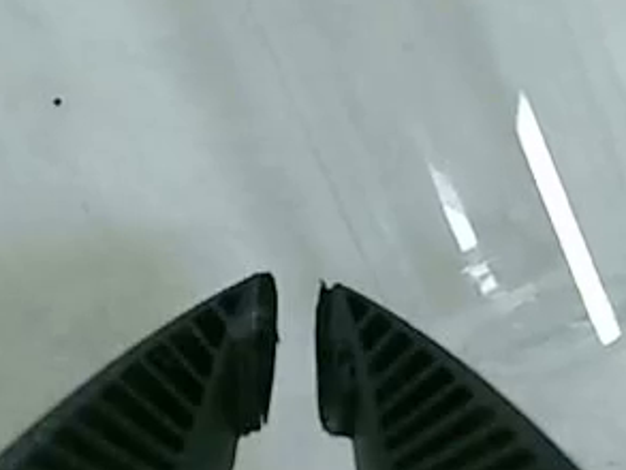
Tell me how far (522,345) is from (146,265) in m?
0.06

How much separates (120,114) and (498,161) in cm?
6.1

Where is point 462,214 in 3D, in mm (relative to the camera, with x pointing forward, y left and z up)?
(156, -24, 3)

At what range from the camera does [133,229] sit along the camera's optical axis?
0.15 metres

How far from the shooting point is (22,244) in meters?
0.15

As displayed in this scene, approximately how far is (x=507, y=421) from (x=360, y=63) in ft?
0.23

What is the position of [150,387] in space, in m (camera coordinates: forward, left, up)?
(0.112, 0.019, -0.018)

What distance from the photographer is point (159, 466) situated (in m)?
0.10

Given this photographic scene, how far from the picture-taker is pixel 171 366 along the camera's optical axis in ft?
0.38

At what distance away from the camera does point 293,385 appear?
16.1cm

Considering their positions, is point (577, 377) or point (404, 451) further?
point (577, 377)

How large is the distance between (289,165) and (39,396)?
0.05 meters

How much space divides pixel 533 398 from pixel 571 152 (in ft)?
0.14

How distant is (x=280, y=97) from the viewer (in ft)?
0.50

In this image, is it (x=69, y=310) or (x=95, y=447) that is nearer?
(x=95, y=447)

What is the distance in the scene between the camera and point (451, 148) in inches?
6.10

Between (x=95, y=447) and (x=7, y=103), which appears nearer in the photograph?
(x=95, y=447)

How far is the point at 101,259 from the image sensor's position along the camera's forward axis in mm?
155

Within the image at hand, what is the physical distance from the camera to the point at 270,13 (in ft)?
0.50

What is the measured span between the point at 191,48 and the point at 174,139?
1.5 centimetres

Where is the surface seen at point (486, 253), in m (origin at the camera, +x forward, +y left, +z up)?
(0.157, -0.028, -0.003)
